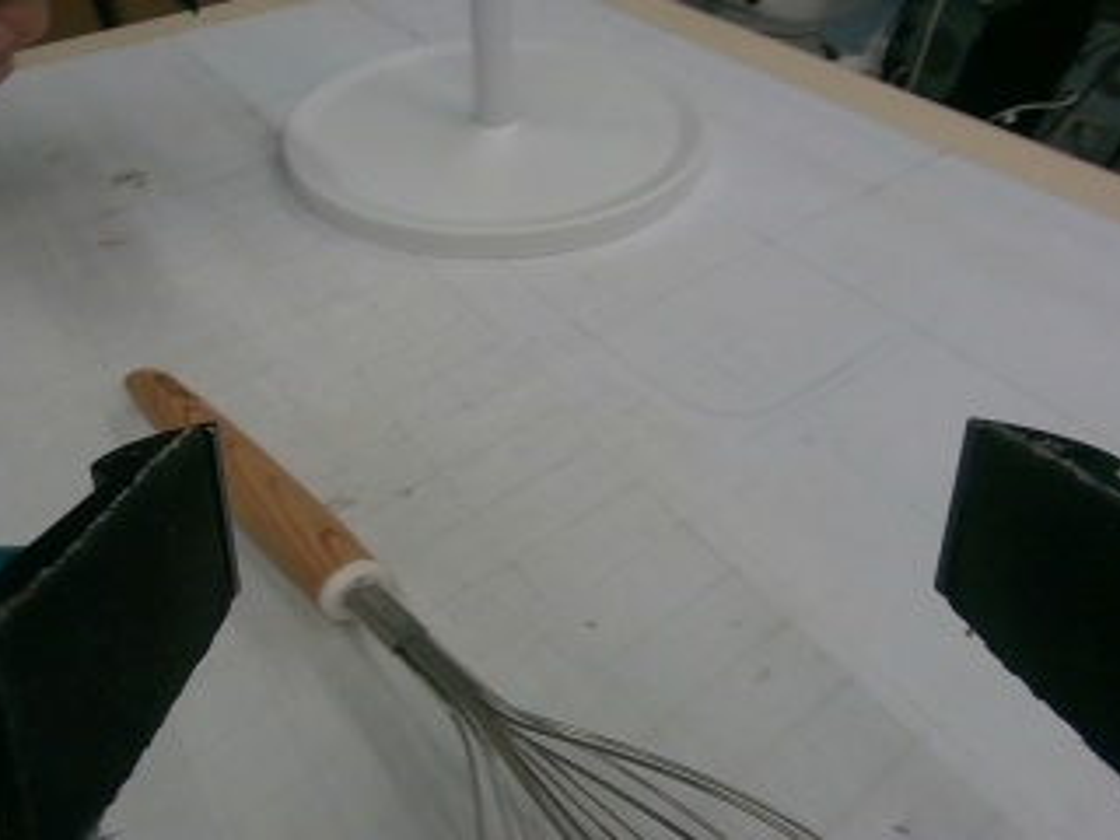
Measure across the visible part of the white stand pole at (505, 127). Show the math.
Actual size: about 20.3 cm
Edge pixels: (288, 127), (698, 127)
Size in the image = 698 - 288 = 410 px
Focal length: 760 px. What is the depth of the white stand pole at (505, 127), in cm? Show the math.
Depth = focal length * actual size / size in the image = 760 * 20.3 / 410 = 37.6 cm
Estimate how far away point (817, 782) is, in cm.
17.2
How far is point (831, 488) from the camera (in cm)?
22.9
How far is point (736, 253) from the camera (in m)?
0.316
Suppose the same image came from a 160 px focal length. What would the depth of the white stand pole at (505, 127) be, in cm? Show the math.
Depth = focal length * actual size / size in the image = 160 * 20.3 / 410 = 7.9 cm
